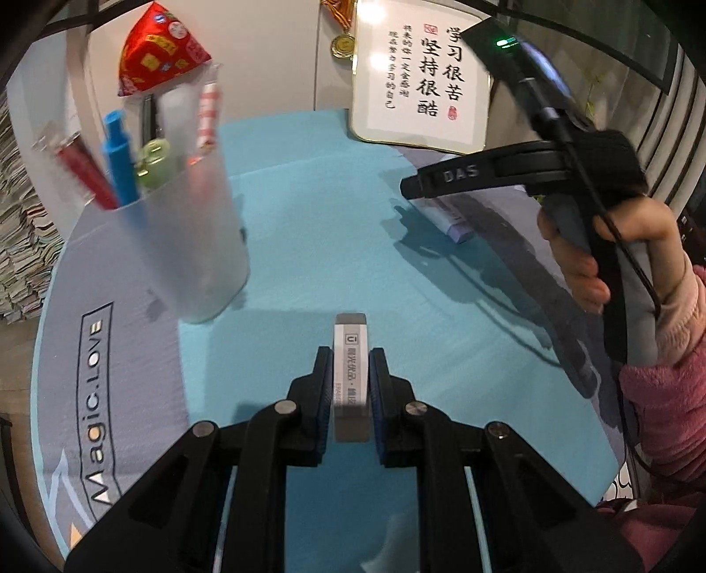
[request] Out of the spot at (229, 149) and the spot at (498, 387), which one is the farther away?
[reply] The spot at (229, 149) is deeper.
[request] Find the distance between the spot at (397, 334) and the camera.
[reply] The spot at (397, 334) sits about 6.3 inches away.
[request] what is distance of the spot at (318, 498) to the camera
[reply] That's 4.0 inches.
[request] Quick one: depth of the spot at (230, 286)?
[reply] About 6.1 inches from the camera.
